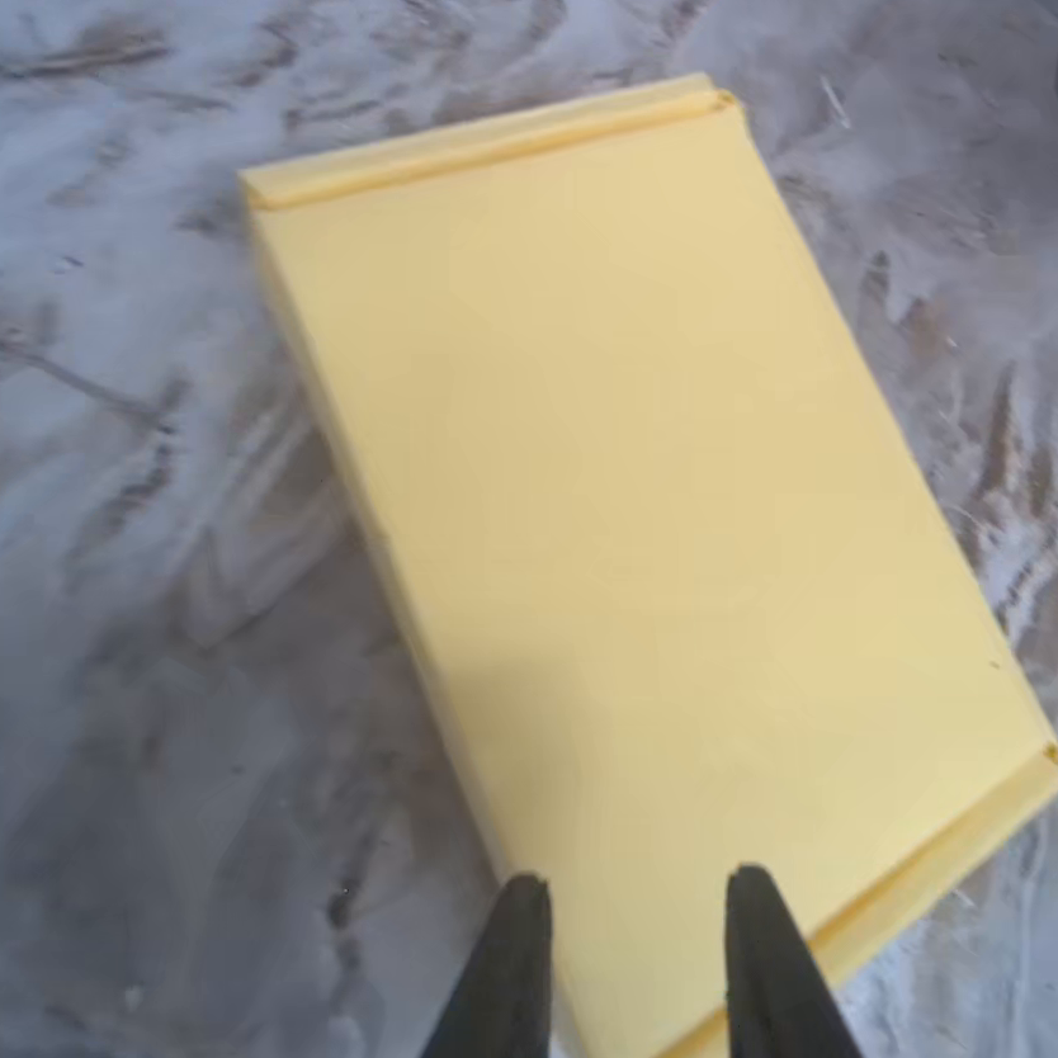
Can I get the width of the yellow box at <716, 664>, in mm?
102 millimetres
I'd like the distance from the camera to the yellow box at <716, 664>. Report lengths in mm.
146 millimetres
